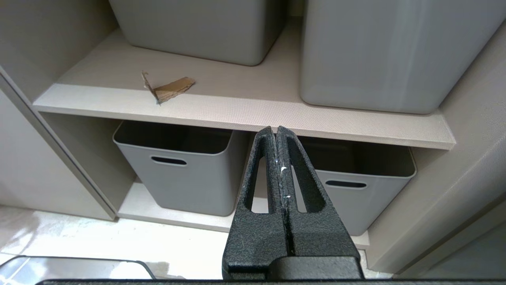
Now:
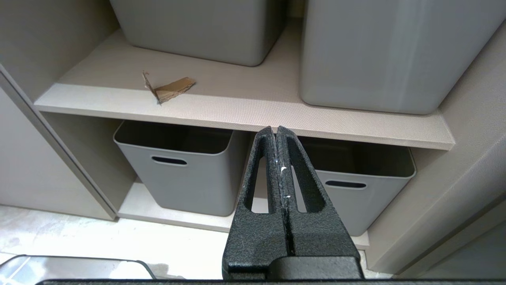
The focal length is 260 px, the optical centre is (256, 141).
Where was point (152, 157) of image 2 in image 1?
[152, 157]
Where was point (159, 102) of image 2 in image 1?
[158, 102]
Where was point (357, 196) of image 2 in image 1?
[357, 195]
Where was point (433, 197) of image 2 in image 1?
[434, 197]
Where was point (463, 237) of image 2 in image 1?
[464, 237]
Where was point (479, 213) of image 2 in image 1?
[480, 212]
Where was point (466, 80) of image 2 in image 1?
[467, 79]
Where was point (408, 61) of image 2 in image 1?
[409, 61]
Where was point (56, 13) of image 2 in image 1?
[55, 13]
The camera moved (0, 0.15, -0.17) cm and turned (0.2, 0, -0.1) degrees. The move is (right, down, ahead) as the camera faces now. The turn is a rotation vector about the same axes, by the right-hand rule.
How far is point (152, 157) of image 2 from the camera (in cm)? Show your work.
Match in image 1: (152, 157)
Lens distortion: small
With the camera's turn undone = (152, 157) rotated by (-0.2, 0, 0.1) degrees = (152, 158)
Parallax in y = 158 − 157 = 1 px, too small to triangulate
Depth by eye ≈ 57.0 cm
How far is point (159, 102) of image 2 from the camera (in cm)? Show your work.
Match in image 1: (158, 102)
Lens distortion: small
With the camera's turn undone = (158, 102) rotated by (-0.2, 0, 0.1) degrees = (158, 103)
Parallax in x = 158 − 159 = -1 px, too small to triangulate
Depth by eye ≈ 46.7 cm
